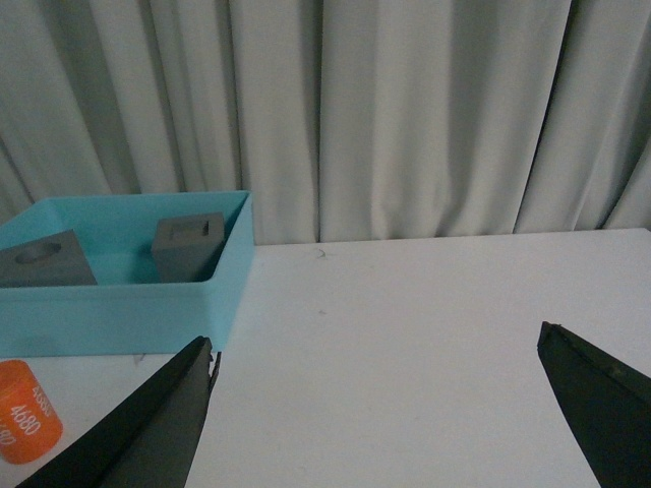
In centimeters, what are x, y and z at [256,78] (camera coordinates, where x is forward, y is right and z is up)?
(51.8, -8.9, 21.8)

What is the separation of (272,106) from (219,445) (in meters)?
0.412

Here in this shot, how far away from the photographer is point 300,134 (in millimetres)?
575

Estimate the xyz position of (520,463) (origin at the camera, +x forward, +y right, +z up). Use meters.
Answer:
(0.343, 0.166, -0.184)

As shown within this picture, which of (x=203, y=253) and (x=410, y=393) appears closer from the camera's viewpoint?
(x=410, y=393)

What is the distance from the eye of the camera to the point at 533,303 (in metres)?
0.523

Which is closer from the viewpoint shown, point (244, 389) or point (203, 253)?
point (244, 389)

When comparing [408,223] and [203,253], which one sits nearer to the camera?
[203,253]

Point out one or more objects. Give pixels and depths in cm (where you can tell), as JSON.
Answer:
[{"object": "box", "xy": [121, 306]}, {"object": "cylinder", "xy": [25, 423], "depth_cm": 33.7}]

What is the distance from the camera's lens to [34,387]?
34.0 centimetres

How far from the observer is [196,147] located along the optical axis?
0.566 m

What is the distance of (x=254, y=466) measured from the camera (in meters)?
0.349

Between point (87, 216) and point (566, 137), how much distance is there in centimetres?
70.6

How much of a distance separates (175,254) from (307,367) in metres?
0.218

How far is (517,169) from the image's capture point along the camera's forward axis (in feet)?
1.943

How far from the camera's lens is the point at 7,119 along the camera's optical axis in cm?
54.0

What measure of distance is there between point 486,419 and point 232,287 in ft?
1.017

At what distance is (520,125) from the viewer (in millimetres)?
554
